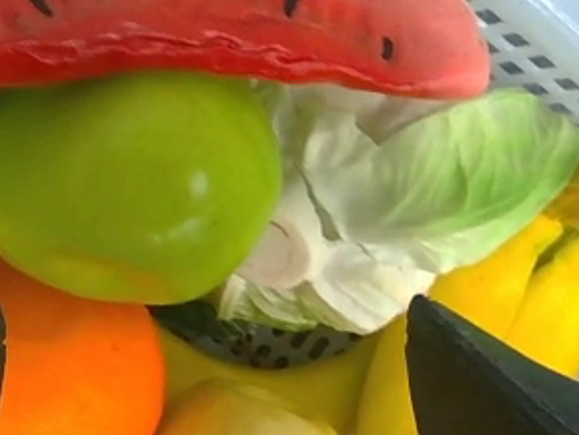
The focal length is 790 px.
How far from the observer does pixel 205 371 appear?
276 mm

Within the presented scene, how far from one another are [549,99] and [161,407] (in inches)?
5.60

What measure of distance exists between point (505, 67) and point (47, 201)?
135 mm

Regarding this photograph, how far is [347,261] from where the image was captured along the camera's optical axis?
9.14 inches

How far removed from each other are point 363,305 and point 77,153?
112 millimetres

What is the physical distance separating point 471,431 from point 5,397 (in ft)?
0.41

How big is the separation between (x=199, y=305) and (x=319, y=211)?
0.10 meters

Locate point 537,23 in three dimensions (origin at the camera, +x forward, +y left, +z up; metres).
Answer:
(0.209, -0.063, 0.050)

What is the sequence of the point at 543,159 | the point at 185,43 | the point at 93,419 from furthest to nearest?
the point at 543,159 > the point at 93,419 > the point at 185,43

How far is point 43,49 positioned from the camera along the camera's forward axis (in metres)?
0.14

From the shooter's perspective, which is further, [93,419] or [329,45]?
[93,419]

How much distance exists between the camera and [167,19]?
6.12 inches

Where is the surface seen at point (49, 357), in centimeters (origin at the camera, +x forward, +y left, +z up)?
(19.6, 6.2, -3.6)

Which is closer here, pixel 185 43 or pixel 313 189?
pixel 185 43

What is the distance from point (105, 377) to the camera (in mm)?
204

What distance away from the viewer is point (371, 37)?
0.18m

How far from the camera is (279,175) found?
19.0 cm

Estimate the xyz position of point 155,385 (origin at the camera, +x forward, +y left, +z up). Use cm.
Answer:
(22.2, 3.9, -4.8)

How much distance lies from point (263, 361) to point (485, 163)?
14.8 centimetres

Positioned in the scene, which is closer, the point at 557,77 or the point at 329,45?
the point at 329,45

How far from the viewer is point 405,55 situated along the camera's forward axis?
18.2 centimetres

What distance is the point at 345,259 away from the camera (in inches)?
9.13

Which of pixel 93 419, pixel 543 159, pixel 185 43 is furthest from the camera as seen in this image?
pixel 543 159
